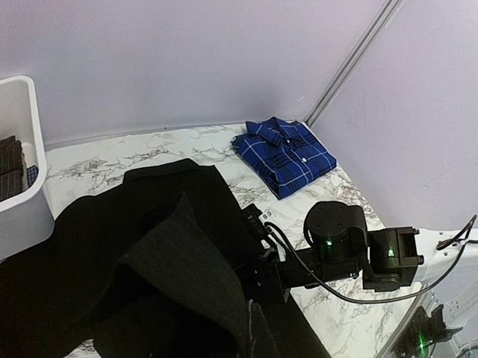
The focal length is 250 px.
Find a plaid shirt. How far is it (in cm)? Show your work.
Position in the image: (287, 156)
Endpoints: (255, 123), (310, 181)
Size in pixels = √((310 − 255)² + (181 − 123)²) = 80 px
Real size ≈ 21.3 cm
Distance = focal length × real size / size in pixels = 250 × 21.3 / 80 = 66.6 cm
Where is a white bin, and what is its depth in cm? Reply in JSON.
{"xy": [27, 223], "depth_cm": 24.7}
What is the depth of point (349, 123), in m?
0.798
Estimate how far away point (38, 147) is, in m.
0.245
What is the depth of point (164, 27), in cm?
38.4
